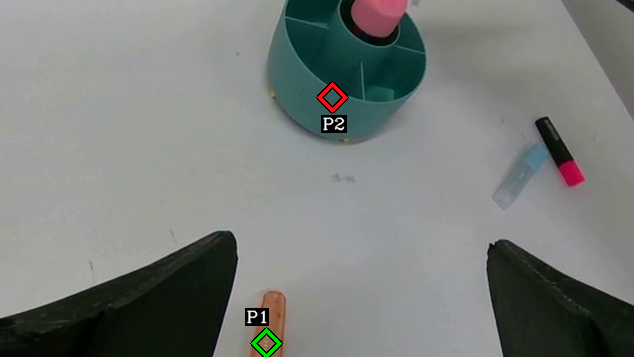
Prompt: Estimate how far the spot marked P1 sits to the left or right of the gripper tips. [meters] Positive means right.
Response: -0.09

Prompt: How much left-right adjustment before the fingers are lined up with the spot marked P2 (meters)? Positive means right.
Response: -0.04

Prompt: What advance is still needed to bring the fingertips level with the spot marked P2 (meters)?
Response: 0.25

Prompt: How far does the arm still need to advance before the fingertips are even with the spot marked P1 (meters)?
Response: 0.07

